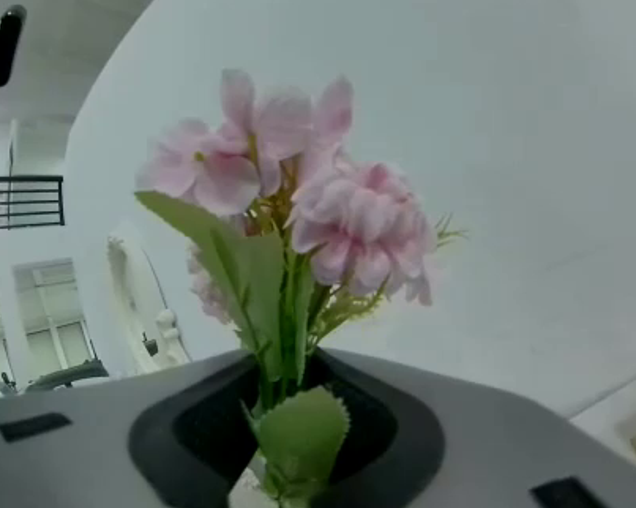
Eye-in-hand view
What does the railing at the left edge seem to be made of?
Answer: Probably metal
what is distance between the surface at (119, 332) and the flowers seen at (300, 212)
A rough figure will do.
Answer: 55 in
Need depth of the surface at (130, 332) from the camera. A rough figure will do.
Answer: 36 in
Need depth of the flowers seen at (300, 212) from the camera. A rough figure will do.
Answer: 3 in
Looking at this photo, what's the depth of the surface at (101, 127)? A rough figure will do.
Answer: 37 in
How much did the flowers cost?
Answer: I can't tell the price of the flowers from the photo.
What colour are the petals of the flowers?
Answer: Pale pink
